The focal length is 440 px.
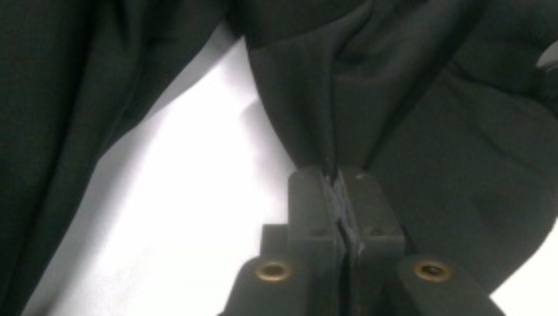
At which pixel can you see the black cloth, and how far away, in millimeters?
(423, 117), 135 millimeters

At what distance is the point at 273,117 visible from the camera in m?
0.111

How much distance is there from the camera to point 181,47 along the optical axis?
0.421ft

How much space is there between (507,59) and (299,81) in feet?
0.330

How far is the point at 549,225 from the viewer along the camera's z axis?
0.126 metres

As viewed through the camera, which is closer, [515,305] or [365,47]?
[515,305]

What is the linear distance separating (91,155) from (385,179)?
7.3cm

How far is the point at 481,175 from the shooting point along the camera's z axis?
0.408ft

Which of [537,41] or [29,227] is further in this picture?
[537,41]

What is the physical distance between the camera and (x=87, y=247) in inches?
3.91

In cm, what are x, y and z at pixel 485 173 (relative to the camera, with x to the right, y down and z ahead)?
(6.0, 0.4, 12.6)

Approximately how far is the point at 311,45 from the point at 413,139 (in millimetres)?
41

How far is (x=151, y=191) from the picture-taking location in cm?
11.0

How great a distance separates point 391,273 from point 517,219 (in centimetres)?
6.8

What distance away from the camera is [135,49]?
107 mm

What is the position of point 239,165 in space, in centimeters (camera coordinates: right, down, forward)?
(-1.1, 0.2, 12.0)

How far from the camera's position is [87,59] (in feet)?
0.353

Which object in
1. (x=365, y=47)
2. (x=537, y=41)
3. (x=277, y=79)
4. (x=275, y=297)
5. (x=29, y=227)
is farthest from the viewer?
(x=537, y=41)
